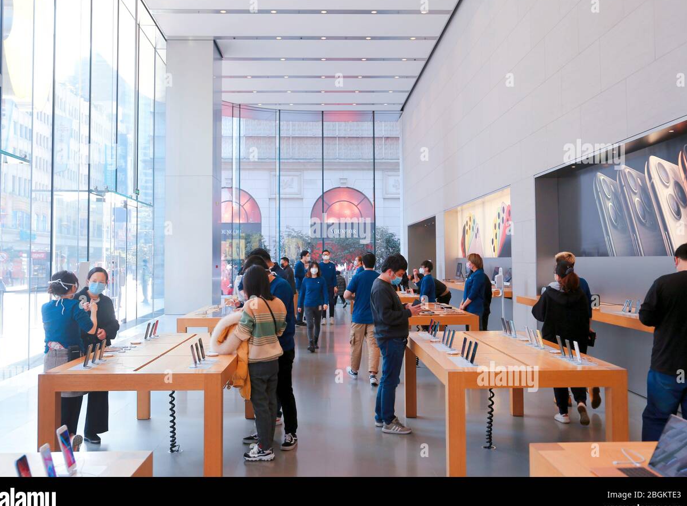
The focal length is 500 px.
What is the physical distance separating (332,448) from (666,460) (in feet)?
8.79

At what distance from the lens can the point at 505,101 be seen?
842 cm

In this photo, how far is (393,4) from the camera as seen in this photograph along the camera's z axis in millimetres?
11073

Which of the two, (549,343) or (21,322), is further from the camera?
(21,322)

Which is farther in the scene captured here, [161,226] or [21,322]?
[161,226]

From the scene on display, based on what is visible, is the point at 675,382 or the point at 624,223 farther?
the point at 624,223

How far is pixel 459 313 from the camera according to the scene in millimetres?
6461

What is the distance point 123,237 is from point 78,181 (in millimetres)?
2661

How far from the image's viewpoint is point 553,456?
78.2 inches

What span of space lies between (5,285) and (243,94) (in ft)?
38.5

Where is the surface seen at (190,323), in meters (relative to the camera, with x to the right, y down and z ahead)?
(-1.95, 0.90, 6.38)

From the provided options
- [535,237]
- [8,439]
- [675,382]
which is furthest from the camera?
[535,237]

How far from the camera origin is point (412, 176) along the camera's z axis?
16608 mm

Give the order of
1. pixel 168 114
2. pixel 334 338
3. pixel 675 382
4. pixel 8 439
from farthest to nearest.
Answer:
pixel 168 114 → pixel 334 338 → pixel 8 439 → pixel 675 382

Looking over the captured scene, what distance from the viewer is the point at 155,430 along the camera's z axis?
449cm

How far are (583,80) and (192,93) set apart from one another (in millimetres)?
9201

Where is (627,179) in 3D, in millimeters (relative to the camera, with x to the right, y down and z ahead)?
(3267, -841, 5806)

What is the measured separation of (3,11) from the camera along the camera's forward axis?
20.8ft

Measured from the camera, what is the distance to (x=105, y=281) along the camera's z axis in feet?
14.6

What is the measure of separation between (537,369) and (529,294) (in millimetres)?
4466

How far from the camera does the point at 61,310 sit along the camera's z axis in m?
3.78

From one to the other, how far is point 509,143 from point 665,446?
7.09m

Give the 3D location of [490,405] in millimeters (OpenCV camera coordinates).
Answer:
(1190, 1230, 4058)
